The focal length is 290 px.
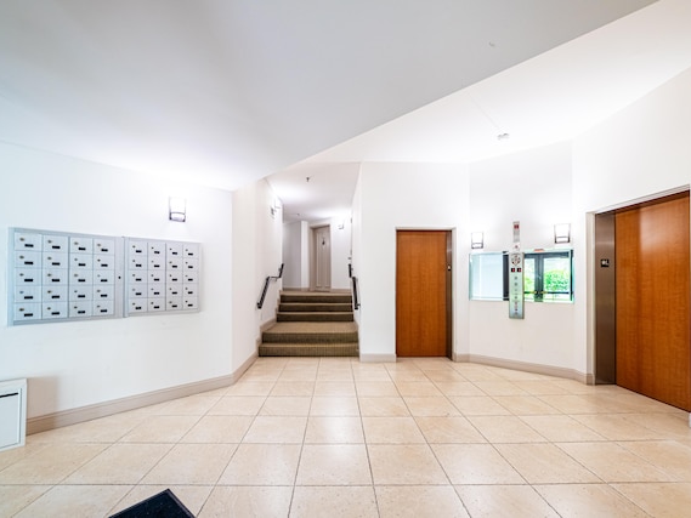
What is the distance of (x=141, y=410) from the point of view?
9.67 feet

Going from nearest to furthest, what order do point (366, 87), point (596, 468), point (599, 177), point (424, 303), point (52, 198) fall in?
point (366, 87) → point (596, 468) → point (52, 198) → point (599, 177) → point (424, 303)

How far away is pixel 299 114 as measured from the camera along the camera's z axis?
6.58ft

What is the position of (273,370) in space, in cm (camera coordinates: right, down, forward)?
(-107, 165, 422)

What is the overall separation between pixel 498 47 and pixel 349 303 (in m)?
5.84

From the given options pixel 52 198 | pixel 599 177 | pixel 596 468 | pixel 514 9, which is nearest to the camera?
pixel 514 9

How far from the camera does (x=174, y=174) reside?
3.14 meters

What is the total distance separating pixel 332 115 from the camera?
202 cm

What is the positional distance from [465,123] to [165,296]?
160 inches

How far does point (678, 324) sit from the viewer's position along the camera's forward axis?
318 centimetres

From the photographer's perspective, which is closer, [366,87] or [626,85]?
[366,87]

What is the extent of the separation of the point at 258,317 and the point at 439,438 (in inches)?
135

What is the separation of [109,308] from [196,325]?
88 centimetres

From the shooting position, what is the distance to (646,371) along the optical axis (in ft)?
11.6

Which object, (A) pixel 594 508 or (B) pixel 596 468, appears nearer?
(A) pixel 594 508

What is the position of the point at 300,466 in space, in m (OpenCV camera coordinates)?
(-0.34, 1.53, 2.11)

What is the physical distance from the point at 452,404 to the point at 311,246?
7.20m

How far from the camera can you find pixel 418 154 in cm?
450

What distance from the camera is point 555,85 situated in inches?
112

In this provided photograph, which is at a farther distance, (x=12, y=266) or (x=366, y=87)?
(x=12, y=266)

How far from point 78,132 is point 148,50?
141 cm

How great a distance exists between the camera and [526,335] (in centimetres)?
435

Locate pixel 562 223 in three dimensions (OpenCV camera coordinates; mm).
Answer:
(3028, -492, 4151)
